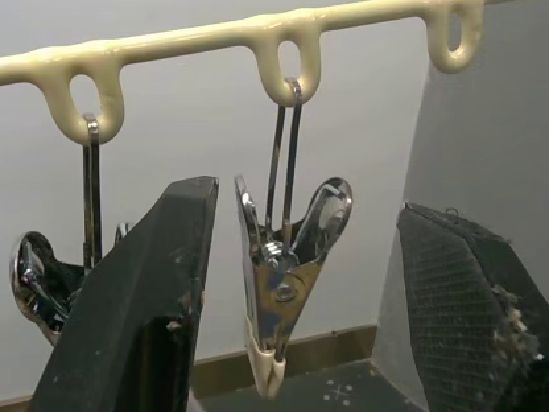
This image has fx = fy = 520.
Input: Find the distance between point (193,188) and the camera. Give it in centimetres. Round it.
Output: Looks like 9 centimetres.
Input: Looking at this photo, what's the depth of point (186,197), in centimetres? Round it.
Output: Estimated at 9 centimetres.
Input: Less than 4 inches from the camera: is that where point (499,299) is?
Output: Yes.
